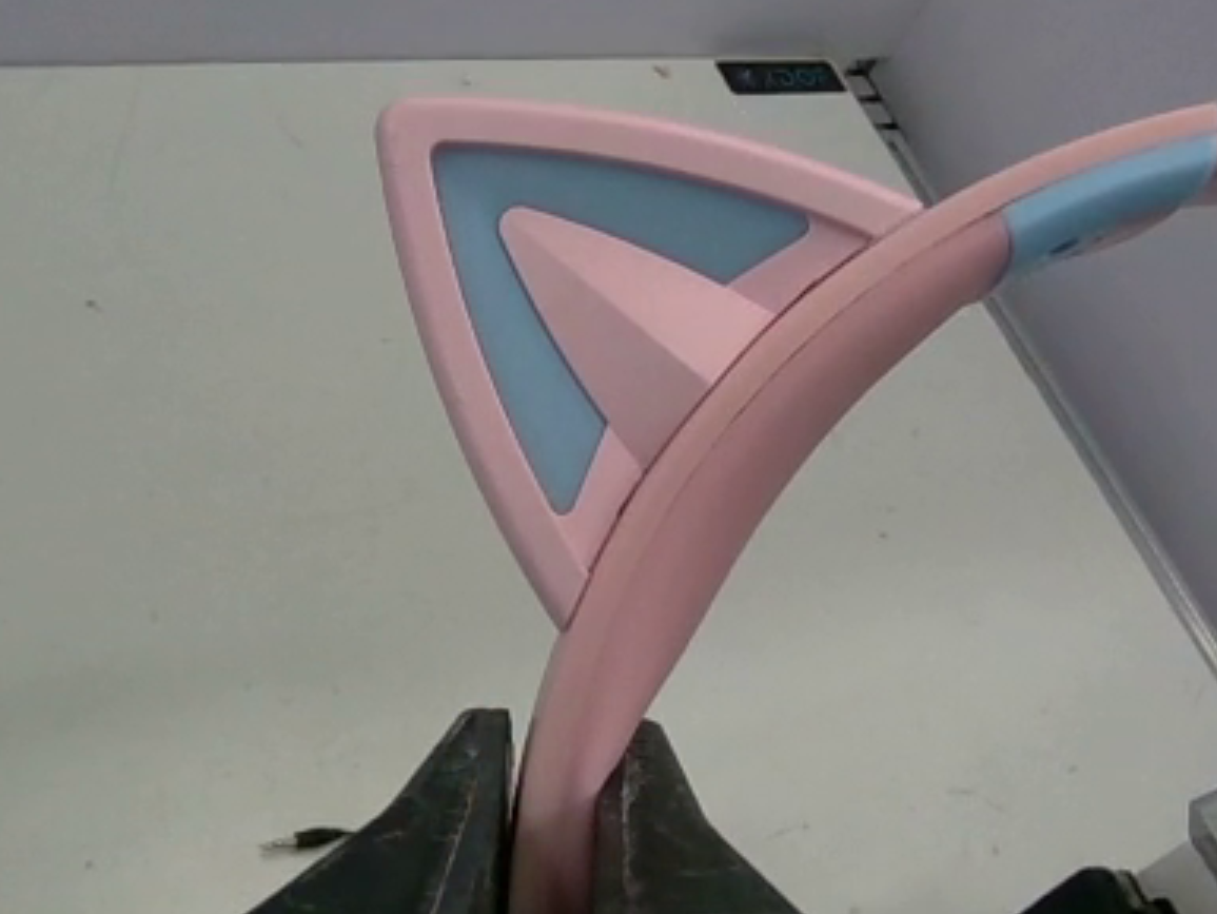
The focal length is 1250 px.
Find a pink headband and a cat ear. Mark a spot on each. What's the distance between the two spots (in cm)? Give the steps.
Pink headband: at (700, 466), depth: about 11.8 cm
Cat ear: at (573, 276), depth: about 12.1 cm
Offset across the image: about 2.2 cm
Depth offset = 12.1 - 11.8 = 0.3 cm
Total distance = sqrt(offset across the image^2 + depth offset^2) = sqrt(2.2^2 + 0.3^2) = 2.2 cm
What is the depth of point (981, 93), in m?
0.942
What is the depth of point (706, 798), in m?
0.629
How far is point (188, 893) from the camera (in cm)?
52.4
